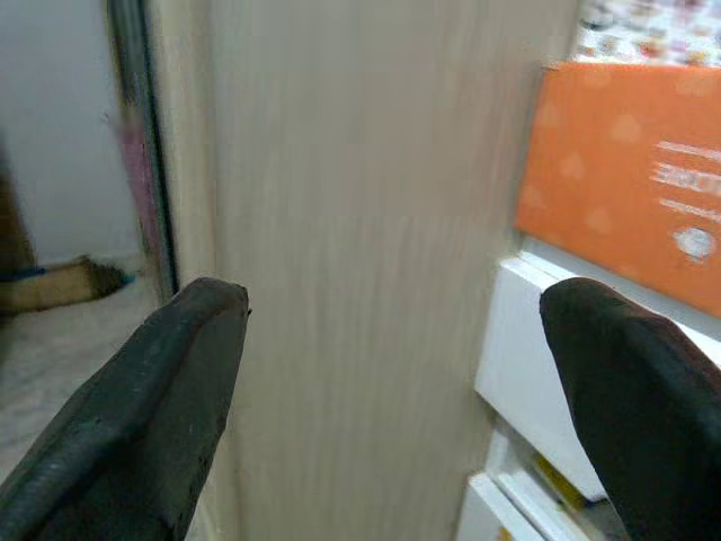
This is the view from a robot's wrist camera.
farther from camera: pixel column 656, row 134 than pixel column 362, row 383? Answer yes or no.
No.
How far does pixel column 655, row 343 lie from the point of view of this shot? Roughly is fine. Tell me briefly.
It's about 68 millimetres away.
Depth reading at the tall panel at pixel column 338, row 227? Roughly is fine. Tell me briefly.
Its depth is about 305 millimetres.
